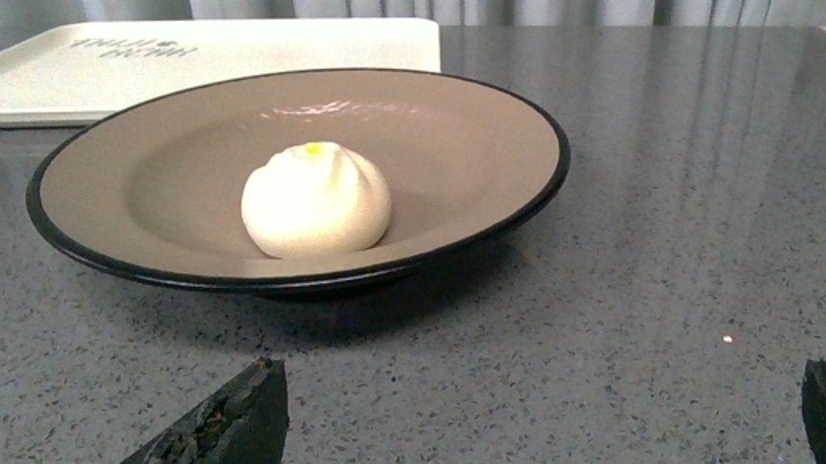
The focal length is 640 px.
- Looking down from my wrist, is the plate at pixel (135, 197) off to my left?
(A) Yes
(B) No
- (A) Yes
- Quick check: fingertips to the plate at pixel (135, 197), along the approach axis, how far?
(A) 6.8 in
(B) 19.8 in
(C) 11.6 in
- (A) 6.8 in
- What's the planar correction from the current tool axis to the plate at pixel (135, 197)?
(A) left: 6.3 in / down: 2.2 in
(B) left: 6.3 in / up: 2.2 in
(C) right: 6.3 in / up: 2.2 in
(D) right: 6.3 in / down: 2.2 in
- (A) left: 6.3 in / down: 2.2 in
